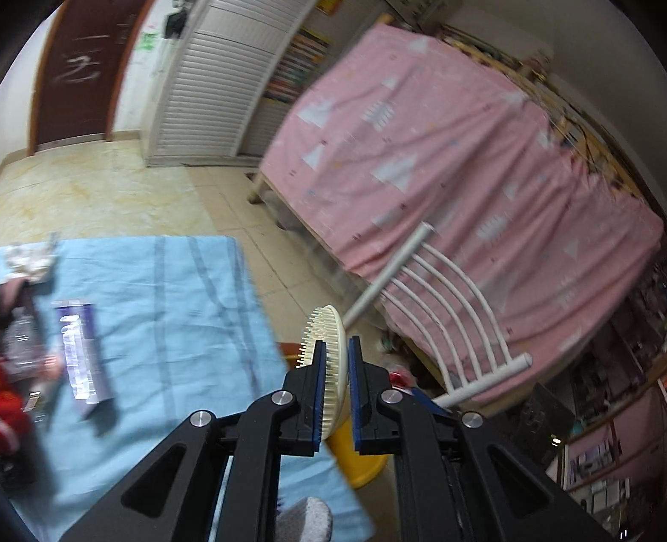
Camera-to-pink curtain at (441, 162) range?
1.075 meters

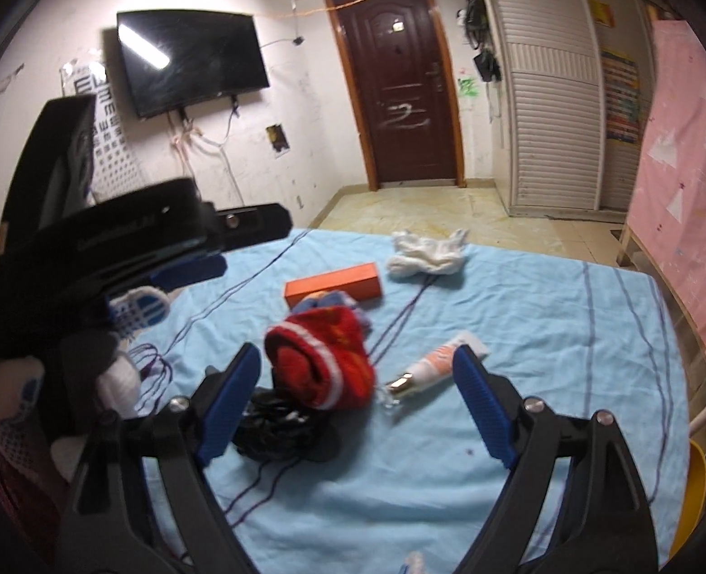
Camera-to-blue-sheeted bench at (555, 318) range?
0.190 meters

